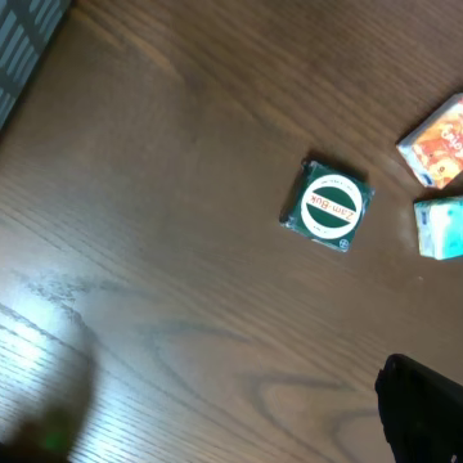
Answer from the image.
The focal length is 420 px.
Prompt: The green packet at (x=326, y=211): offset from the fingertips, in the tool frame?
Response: right by 5.2 inches, down by 2.8 inches, forward by 10.4 inches

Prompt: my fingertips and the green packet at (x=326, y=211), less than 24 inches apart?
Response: yes

